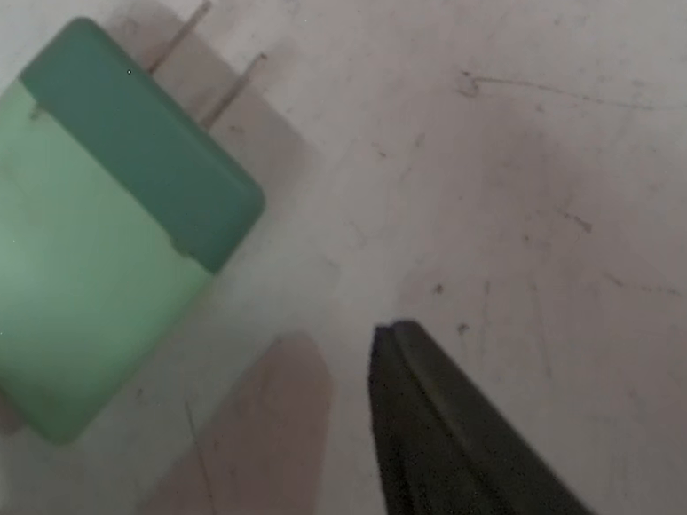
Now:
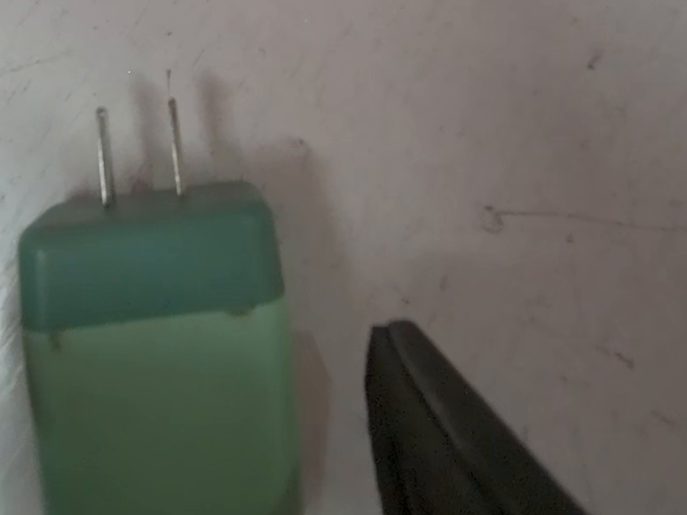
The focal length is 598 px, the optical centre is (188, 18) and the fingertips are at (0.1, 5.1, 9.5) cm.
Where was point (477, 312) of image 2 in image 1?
[448, 168]
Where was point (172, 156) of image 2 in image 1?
[170, 20]
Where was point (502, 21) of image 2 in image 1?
out of view
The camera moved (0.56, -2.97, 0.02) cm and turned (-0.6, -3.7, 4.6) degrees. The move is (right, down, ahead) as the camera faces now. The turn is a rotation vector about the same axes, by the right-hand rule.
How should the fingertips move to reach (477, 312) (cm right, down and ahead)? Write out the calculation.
In image 1: (448, 168)
Lens distortion: small
Corrected for the turn = (448, 168) rotated by (0.6, 3.7, -4.6) degrees = (506, 142)
Disparity in y = 142 - 312 = -170 px
Pixels from centre = 142 - 18 = 124 px
Depth = (focal length * move down - pixels from centre * move ahead) / disparity = (598 * (-2.97) - 124 * 0.02) / (-170) = (-1776.06 - 2.48) / (-170) = -1778.54 / (-170) = 10.5 cm
Right of the camera: about 5.1 cm
Down from the camera: about 4.8 cm
From the fingertips = (right, down, depth) - fingertips = (5.1, 4.8, 10.5) - (0.1, 5.1, 9.5) = (5.0, -0.3, 1.0) cm
Would closing now pinch that exact spot? no
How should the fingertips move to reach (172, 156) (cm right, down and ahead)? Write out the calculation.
In image 1: (170, 20)
Lens distortion: small
Corrected for the turn = (170, 20) rotated by (0.6, 3.7, -4.6) degrees = (209, 14)
Disparity in y = 14 - 156 = -142 px
Pixels from centre = 14 - 18 = -4 px
Depth = (focal length * move down - pixels from centre * move ahead) / disparity = (598 * (-2.97) - (-4) * 0.02) / (-142) = (-1776.06 - (-0.08)) / (-142) = -1775.98 / (-142) = 12.5 cm
Right of the camera: about -0.3 cm
Down from the camera: about 2.7 cm
From the fingertips = (right, down, depth) - fingertips = (-0.3, 2.7, 12.5) - (0.1, 5.1, 9.5) = (-0.4, -2.4, 3.0) cm
Would closing now pinch that exact spot? no
